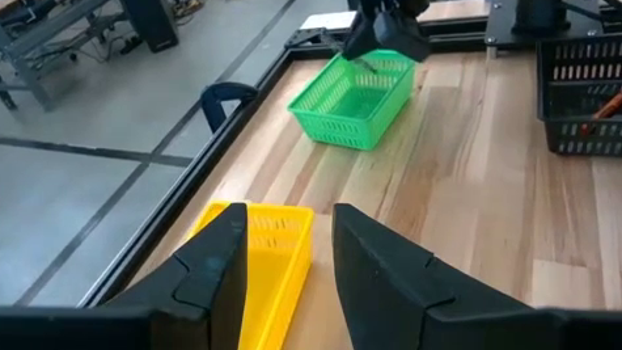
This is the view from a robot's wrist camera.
How far does the hand need to go straight ahead to be even with the yellow bin at [280, 224]?
[A] 6.1 centimeters
[B] 25.6 centimeters
[C] 3.0 centimeters
[D] 12.5 centimeters
[B]
